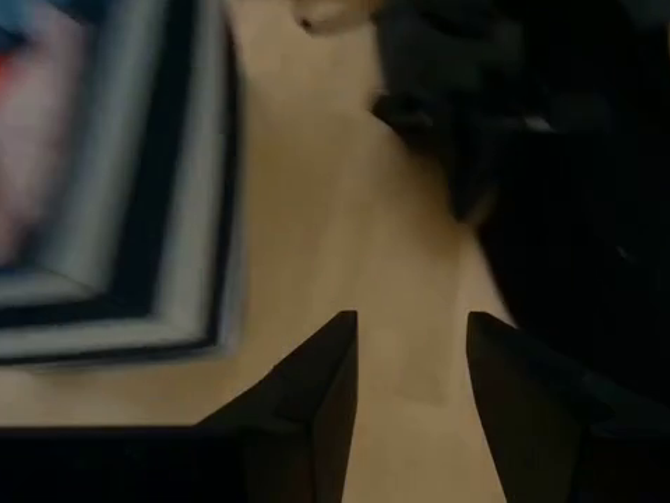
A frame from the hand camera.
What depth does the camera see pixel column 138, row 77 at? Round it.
26 cm
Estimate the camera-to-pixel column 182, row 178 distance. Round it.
29 cm
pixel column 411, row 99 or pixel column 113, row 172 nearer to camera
Pixel column 113, row 172
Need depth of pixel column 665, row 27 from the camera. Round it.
38 cm
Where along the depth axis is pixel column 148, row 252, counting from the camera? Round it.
25 cm
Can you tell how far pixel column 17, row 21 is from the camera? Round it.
26 cm
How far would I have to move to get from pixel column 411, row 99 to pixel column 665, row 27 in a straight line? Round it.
24 cm
